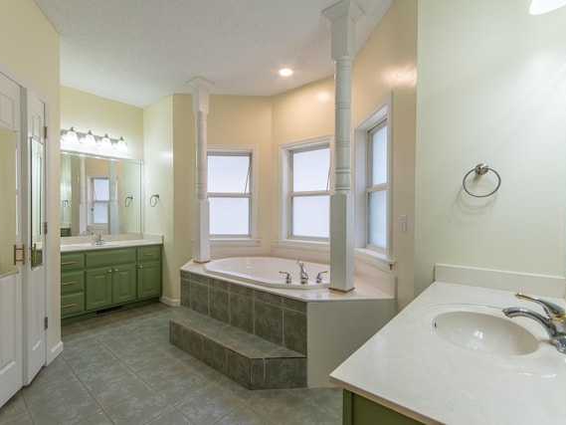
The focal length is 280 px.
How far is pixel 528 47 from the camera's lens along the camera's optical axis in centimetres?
155

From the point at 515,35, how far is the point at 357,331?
1988mm

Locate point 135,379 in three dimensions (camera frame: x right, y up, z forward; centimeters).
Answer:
(-110, -125, 206)

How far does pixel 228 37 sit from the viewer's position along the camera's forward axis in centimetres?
246

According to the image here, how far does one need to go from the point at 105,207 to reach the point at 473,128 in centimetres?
407

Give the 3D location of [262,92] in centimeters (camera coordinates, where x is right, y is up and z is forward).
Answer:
(-27, 154, 358)

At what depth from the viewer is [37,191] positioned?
2053mm

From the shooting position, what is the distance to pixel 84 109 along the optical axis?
11.3 feet

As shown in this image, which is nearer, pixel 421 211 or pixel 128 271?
pixel 421 211

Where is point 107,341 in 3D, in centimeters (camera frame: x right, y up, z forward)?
(-168, -124, 262)

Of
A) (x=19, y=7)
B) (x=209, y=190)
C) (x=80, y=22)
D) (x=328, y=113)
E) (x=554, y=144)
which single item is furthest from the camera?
(x=209, y=190)

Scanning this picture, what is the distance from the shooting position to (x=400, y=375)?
0.77 meters

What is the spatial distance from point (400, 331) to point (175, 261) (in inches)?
126

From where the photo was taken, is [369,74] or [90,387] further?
[369,74]

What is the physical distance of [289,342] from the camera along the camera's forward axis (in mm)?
2065

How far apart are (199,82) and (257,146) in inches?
40.1

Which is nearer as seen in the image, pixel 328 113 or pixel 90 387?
pixel 90 387

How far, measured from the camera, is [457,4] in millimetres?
1678

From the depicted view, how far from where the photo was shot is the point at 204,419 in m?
1.67

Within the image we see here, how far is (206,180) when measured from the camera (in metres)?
3.31

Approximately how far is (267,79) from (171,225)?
2.17m

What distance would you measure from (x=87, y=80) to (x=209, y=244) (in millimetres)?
2364

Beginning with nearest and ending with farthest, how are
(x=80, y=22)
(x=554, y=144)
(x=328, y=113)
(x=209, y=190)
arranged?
(x=554, y=144) → (x=80, y=22) → (x=328, y=113) → (x=209, y=190)
